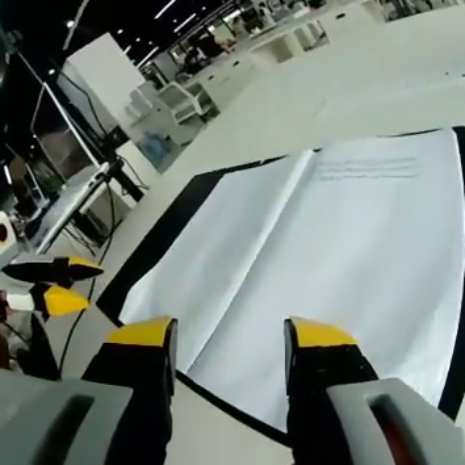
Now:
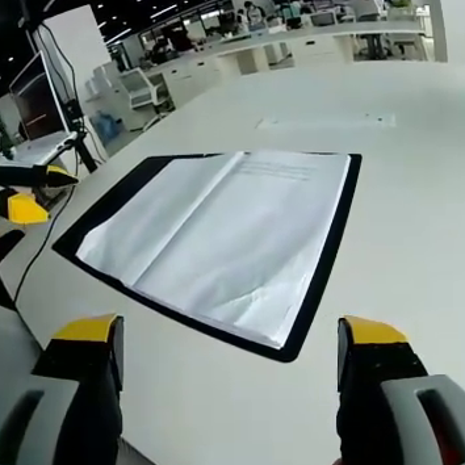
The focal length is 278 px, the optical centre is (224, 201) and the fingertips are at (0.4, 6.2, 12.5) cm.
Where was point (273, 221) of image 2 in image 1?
[386, 243]
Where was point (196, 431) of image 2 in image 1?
out of view
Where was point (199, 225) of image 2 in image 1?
[276, 261]
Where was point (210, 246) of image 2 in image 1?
[301, 292]
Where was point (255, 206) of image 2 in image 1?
[353, 225]
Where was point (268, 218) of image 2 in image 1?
[378, 240]
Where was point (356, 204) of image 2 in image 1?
out of view
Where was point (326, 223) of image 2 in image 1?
[459, 233]
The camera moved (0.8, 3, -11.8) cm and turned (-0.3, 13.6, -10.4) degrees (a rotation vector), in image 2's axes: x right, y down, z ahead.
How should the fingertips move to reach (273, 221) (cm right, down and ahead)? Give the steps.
Same point in image 1: (386, 243)
Lens distortion: too large to triangulate
Estimated depth: about 32.0 cm
Right of the camera = (x - centre x) * depth / focal length = (273 - 224) * 32.0 / 278 = 5.6 cm
Down from the camera = (y - centre y) * depth / focal length = (221 - 201) * 32.0 / 278 = 2.3 cm
From the fingertips = (right, down, depth) - fingertips = (5.6, 2.3, 32.0) - (0.4, 6.2, 12.5) = (5.2, -3.9, 19.5) cm
Between the fingers? no
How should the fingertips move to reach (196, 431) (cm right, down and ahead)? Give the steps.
Same point in image 1: out of view, so can't triangulate
Estimated depth: about 16.0 cm
Right of the camera: about -2.2 cm
Down from the camera: about 17.9 cm
From the fingertips = (right, down, depth) - fingertips = (-2.2, 17.9, 16.0) - (0.4, 6.2, 12.5) = (-2.6, 11.7, 3.5) cm
Between the fingers? no
